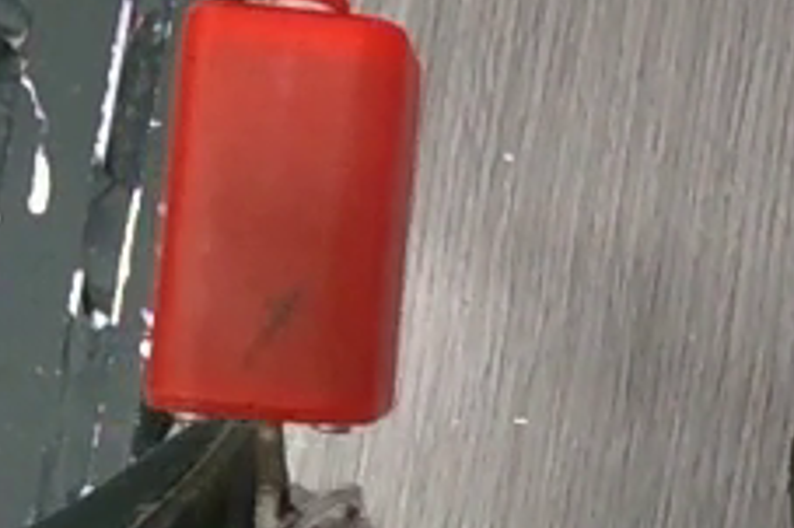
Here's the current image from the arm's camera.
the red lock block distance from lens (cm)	10
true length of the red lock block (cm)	3
